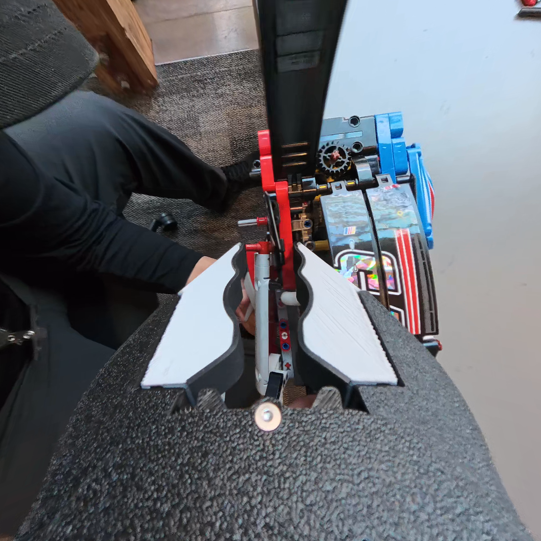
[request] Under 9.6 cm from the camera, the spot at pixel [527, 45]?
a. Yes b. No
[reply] b.
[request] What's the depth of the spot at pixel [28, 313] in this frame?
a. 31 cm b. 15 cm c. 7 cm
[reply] a.
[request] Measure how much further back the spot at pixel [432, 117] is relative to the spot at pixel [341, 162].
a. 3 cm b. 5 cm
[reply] b.
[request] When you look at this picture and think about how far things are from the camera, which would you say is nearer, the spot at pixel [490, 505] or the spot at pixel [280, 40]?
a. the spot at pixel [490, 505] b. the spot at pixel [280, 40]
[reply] a.
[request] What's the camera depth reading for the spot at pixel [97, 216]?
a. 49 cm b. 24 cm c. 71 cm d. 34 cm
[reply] d.
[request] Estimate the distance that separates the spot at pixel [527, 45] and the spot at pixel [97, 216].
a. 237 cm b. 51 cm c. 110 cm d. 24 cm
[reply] b.
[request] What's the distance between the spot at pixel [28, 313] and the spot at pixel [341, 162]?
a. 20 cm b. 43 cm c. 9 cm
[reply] b.
